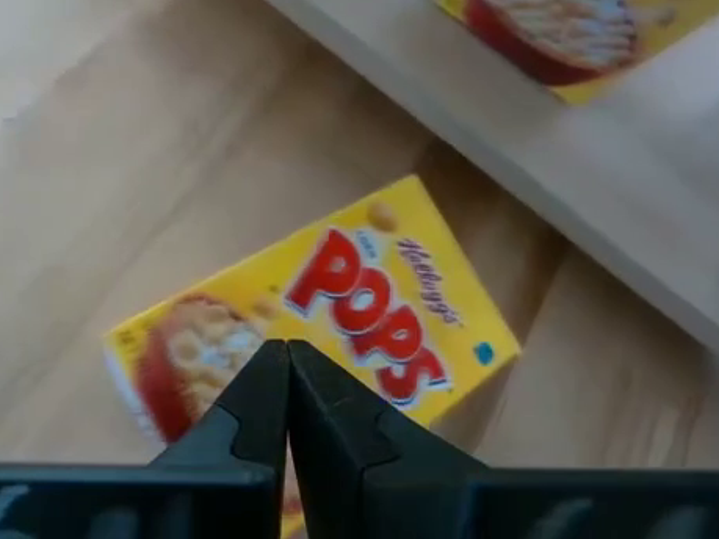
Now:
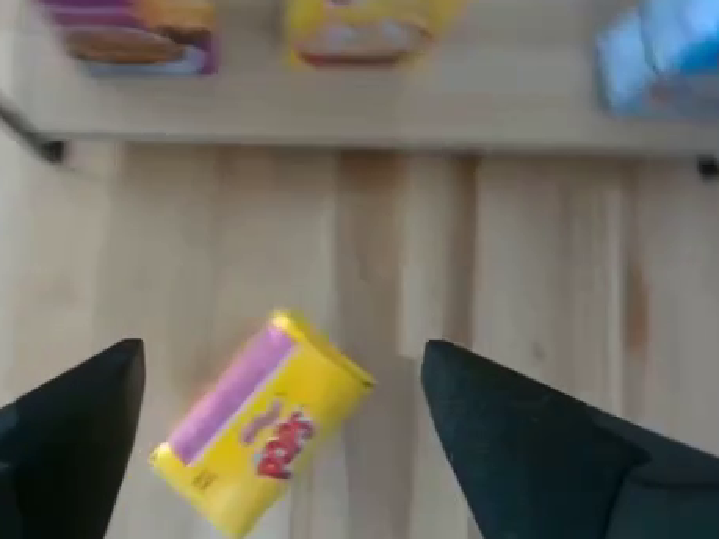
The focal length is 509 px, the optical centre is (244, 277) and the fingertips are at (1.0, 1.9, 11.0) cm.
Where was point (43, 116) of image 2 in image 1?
out of view
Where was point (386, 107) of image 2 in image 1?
[520, 123]
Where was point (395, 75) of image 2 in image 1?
[545, 98]
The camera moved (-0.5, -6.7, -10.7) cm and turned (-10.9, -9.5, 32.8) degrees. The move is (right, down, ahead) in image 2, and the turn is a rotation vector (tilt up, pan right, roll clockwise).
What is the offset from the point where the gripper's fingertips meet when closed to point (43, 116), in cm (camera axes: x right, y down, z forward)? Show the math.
Same point in image 1: out of view, so can't triangulate
Estimated depth ≈ 27.1 cm
Right of the camera = (x - centre x) * depth / focal length = (43 - 244) * 27.1 / 509 = -10.7 cm
Down from the camera = (y - centre y) * depth / focal length = (116 - 277) * 27.1 / 509 = -8.6 cm
Offset = (right, down, depth) - fingertips = (-10.7, -8.6, 27.1) - (1.0, 1.9, 11.0) = (-11.7, -10.5, 16.1) cm
Between the fingers? no
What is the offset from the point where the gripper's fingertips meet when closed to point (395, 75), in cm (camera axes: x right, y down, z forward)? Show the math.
Same point in image 1: (545, 98)
Lens distortion: small
Without the rotation = (545, 98) rotated by (10.9, 9.5, -32.8) degrees = (498, -246)
Shift in y = -246 - 75 = -321 px
Pixels from centre = -246 - 277 = -523 px
Depth = (focal length * move down - pixels from centre * move ahead) / shift = (509 * (-6.7) - (-523) * (-10.7)) / (-321) = (-3410.3 - 5596.1) / (-321) = -9006.4 / (-321) = 28.1 cm
Right of the camera = (x - centre x) * depth / focal length = (395 - 244) * 28.1 / 509 = 8.3 cm
Down from the camera = (y - centre y) * depth / focal length = (75 - 277) * 28.1 / 509 = -11.2 cm
Offset = (right, down, depth) - fingertips = (8.3, -11.2, 28.1) - (1.0, 1.9, 11.0) = (7.3, -13.1, 17.1) cm
Between the fingers? no
